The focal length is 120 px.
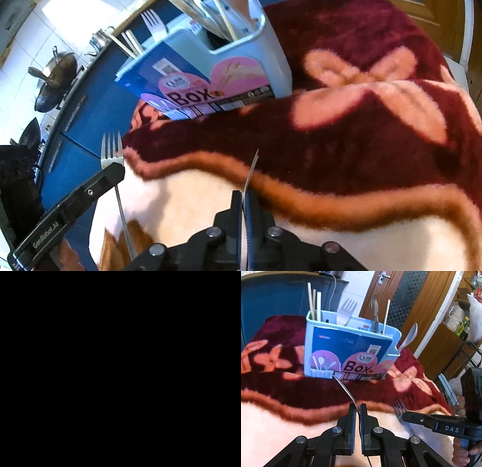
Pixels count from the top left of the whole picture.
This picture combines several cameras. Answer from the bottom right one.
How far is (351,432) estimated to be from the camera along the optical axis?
0.075 meters

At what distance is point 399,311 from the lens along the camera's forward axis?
1.250 m

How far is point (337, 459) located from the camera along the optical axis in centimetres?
12.1

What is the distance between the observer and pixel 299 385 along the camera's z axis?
186 mm

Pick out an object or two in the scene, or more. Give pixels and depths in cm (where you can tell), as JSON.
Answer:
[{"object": "pale blue utensil box", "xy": [350, 351], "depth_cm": 18.2}, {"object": "black wire rack", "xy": [460, 355]}, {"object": "fork", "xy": [346, 310], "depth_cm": 19.9}, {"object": "spoon", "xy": [409, 336], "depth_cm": 22.1}, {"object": "cluttered shelf", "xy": [476, 308]}, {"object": "wooden door", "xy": [407, 283], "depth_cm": 101.5}]

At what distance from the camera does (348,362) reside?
19.9 centimetres

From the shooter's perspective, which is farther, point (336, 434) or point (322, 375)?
point (322, 375)

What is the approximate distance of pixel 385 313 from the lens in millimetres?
1298

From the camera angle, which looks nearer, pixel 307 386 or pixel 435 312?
pixel 307 386

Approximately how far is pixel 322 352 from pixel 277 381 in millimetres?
102

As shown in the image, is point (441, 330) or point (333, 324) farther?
point (441, 330)

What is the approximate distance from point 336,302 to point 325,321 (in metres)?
1.287

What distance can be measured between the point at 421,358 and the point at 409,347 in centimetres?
25.3

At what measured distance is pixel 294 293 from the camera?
540 millimetres

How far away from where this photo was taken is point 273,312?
460 millimetres

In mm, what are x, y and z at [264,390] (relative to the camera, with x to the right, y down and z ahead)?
(-166, 34, 150)

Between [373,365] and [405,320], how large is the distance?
4.367 ft

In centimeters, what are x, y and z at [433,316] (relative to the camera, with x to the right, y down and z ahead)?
(88.5, -65.9, 115.9)
